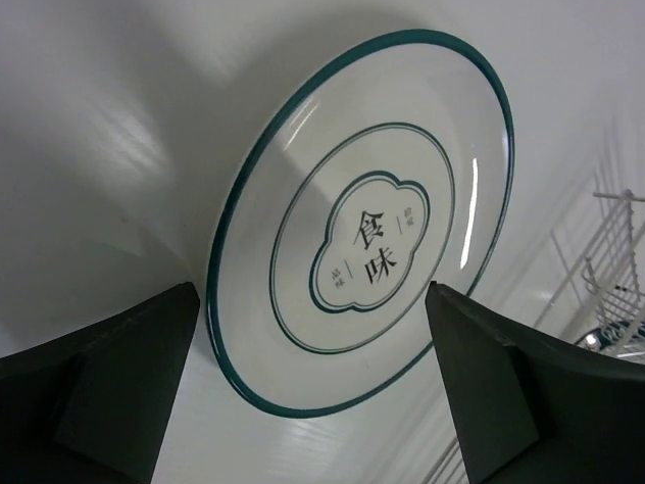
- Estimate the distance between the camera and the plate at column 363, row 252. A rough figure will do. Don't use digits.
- One hundred ninety-six millimetres
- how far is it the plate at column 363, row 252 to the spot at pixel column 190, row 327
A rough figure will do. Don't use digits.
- Ninety millimetres
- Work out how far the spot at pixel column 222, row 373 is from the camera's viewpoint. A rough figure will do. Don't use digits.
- One hundred seventy-seven millimetres
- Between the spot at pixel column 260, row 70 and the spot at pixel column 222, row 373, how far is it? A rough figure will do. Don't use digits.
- One hundred twenty-six millimetres
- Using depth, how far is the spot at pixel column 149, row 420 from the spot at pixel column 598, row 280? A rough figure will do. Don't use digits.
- Four hundred eighty-two millimetres
